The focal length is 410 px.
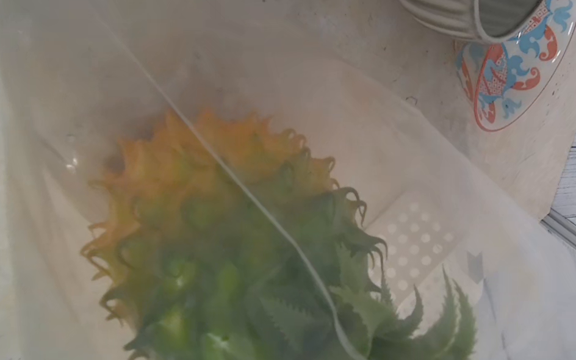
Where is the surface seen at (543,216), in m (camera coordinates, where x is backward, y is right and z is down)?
(-0.773, 0.541, 0.070)

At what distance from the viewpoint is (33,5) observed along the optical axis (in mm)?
186

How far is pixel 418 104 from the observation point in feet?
1.10

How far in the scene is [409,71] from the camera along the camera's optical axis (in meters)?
0.31

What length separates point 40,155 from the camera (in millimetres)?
213

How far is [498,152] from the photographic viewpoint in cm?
47.4

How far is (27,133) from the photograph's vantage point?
0.676 feet

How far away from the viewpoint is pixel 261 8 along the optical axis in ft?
0.75

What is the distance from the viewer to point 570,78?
1.554 feet

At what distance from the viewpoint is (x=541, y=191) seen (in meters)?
0.66

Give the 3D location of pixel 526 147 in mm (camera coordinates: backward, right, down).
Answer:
(-516, 330, -44)
